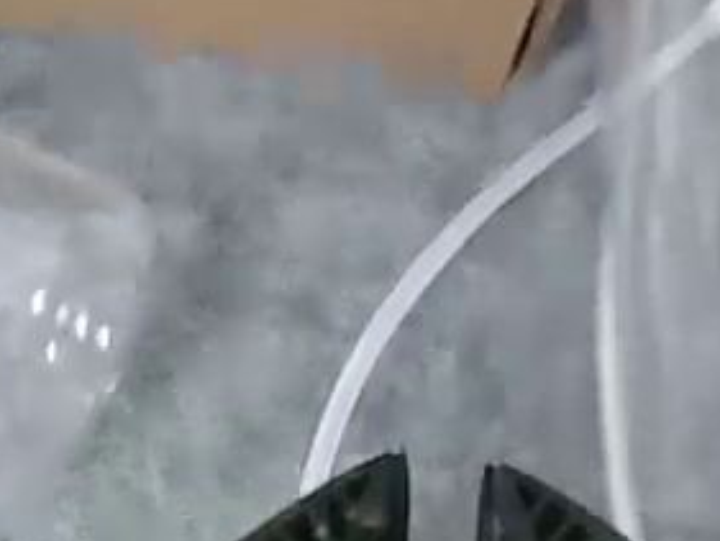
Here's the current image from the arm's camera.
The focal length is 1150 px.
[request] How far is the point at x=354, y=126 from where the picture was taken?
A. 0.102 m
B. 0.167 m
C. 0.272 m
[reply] B. 0.167 m
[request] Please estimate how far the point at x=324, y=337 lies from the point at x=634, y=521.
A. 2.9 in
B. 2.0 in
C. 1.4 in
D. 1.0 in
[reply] B. 2.0 in
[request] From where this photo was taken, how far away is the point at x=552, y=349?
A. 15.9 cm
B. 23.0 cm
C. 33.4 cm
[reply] A. 15.9 cm
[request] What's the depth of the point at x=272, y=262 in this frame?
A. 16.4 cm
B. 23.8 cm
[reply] A. 16.4 cm
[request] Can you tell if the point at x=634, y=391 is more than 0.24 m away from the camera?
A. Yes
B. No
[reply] B. No
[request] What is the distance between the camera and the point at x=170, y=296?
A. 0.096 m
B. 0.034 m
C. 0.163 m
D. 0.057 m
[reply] C. 0.163 m
